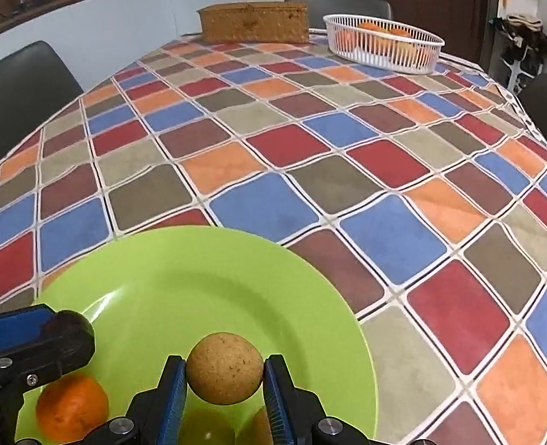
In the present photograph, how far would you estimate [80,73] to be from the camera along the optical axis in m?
1.01

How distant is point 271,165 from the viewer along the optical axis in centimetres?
30.4

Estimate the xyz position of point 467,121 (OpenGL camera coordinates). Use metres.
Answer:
(0.294, 0.161, -0.413)

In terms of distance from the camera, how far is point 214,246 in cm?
20.7

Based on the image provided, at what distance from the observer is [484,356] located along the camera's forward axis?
0.17m

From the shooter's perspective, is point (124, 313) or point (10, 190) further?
point (10, 190)

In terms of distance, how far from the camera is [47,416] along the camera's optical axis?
0.11 m

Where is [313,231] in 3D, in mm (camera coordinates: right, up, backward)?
(30, -6, -241)

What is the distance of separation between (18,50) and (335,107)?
1.00 m

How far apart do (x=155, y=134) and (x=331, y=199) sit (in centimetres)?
22.7

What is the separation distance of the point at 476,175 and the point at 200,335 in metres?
0.33

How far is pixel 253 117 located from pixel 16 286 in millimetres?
312

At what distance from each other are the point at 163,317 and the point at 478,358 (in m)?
0.20

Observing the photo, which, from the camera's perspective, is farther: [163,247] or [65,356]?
[163,247]

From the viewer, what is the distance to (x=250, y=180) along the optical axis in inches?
11.29

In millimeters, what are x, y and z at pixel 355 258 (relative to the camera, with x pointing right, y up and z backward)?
(58, -24, -223)

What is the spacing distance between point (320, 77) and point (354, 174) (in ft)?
0.91

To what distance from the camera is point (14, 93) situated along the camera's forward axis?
0.68 m

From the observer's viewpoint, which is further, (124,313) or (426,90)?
(426,90)

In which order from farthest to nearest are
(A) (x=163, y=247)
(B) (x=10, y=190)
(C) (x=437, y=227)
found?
(B) (x=10, y=190), (C) (x=437, y=227), (A) (x=163, y=247)

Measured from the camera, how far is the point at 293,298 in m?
0.18

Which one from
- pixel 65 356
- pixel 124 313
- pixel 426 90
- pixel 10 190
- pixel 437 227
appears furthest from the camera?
pixel 426 90

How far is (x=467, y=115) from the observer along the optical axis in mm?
431
